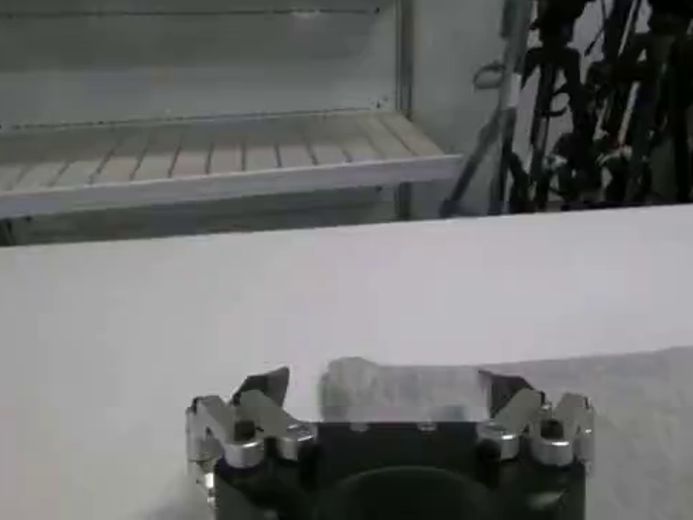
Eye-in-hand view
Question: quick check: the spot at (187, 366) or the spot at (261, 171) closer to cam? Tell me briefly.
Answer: The spot at (187, 366), it seems.

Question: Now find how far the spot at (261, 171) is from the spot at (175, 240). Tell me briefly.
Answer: About 0.361 metres, straight-line.

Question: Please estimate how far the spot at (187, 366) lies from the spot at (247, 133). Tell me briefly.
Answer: Roughly 0.750 metres in a straight line.

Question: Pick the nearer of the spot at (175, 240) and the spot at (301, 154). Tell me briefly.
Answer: It looks like the spot at (175, 240) is nearer.

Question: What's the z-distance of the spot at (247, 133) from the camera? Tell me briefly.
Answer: It's 0.940 metres away.

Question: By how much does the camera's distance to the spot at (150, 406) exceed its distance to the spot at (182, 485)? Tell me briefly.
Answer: About 0.040 metres further away.

